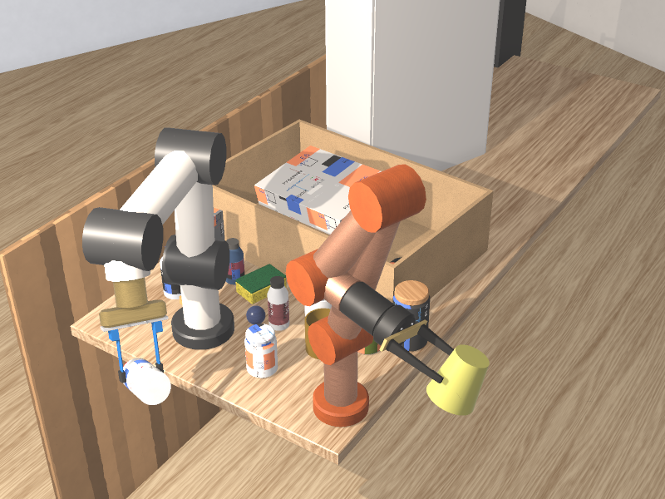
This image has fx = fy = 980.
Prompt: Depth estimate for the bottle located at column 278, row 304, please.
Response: That's 2.11 meters.

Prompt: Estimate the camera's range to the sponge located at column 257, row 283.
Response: 2.24 meters or so.

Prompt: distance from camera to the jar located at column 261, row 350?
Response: The camera is 1.98 meters from the jar located at column 261, row 350.

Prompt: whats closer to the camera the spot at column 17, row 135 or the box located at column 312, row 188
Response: The box located at column 312, row 188, I think.

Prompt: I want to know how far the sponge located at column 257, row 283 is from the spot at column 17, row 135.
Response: Just about 2.94 meters.

